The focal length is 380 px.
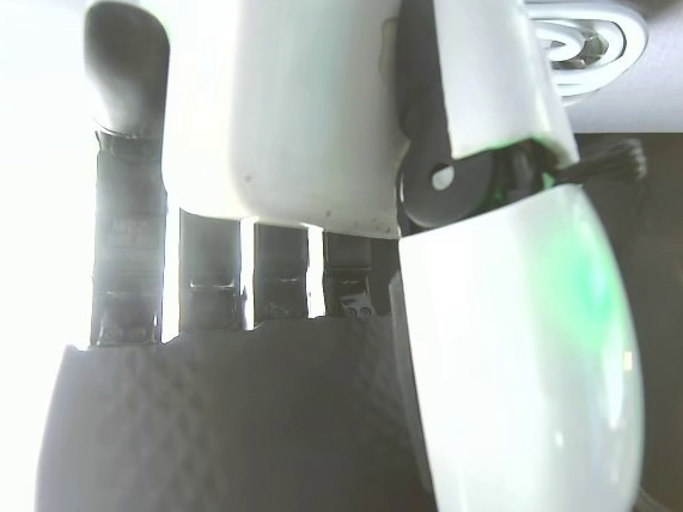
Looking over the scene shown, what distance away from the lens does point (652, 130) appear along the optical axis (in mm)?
478

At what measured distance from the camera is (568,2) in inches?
6.46

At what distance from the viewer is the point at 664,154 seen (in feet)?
1.608

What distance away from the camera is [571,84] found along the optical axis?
0.205 meters
